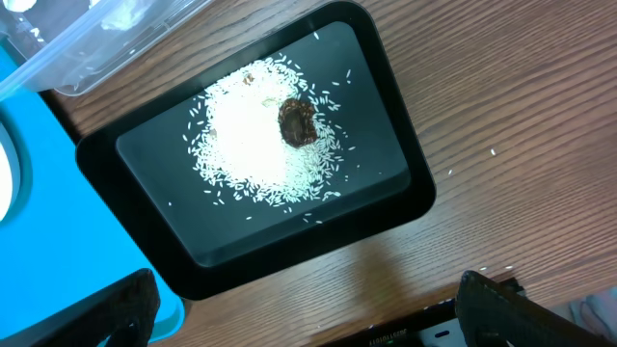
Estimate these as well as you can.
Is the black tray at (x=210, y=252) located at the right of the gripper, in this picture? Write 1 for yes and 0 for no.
0

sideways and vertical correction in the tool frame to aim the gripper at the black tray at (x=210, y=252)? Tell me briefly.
It's 0.106 metres to the left and 0.151 metres down.

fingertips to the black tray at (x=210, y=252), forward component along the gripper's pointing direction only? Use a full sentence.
Along the gripper's pointing direction, the black tray at (x=210, y=252) lies ahead of the fingertips by 0.203 metres.

